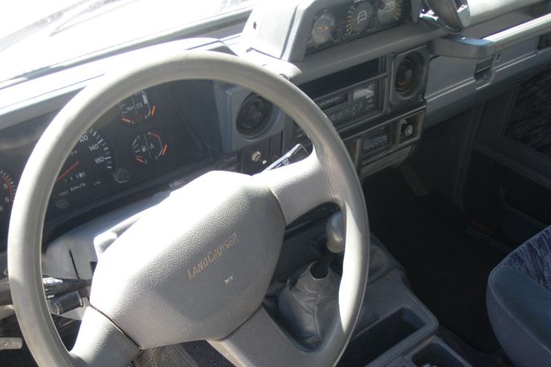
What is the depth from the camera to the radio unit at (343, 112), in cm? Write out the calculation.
Edge pixels: (293, 127), (380, 97)
Actual size parallel to the image plane ≈ 14.2 cm
Size in pixels = √((380 - 293)² + (127 - 97)²) = 92 px
Focal length ≈ 720 px
Distance from the camera = focal length · actual size / size in pixels = 720 · 14.2 / 92 = 111.1 cm
